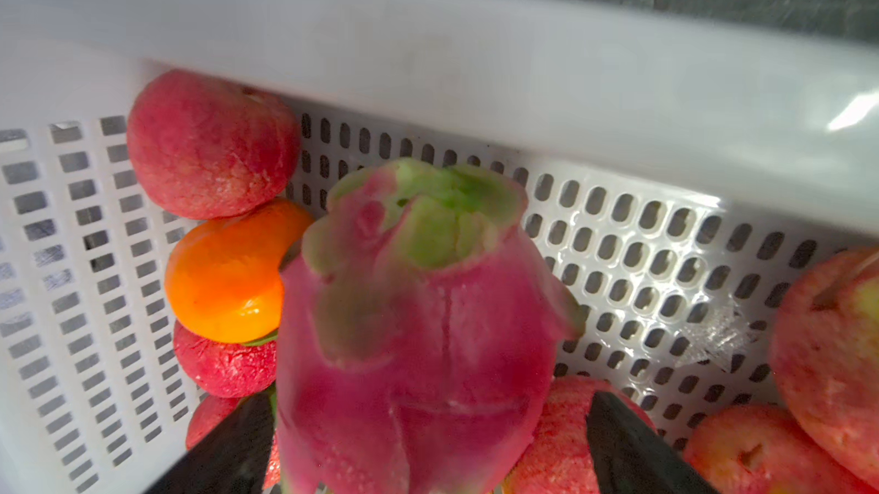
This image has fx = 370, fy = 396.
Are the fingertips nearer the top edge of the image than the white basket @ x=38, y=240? No
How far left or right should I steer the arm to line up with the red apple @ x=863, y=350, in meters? Right 0.106 m
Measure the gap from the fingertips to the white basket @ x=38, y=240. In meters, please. 0.149 m
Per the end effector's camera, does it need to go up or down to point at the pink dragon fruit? Up
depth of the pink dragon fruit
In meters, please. 0.083 m
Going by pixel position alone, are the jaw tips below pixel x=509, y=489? No
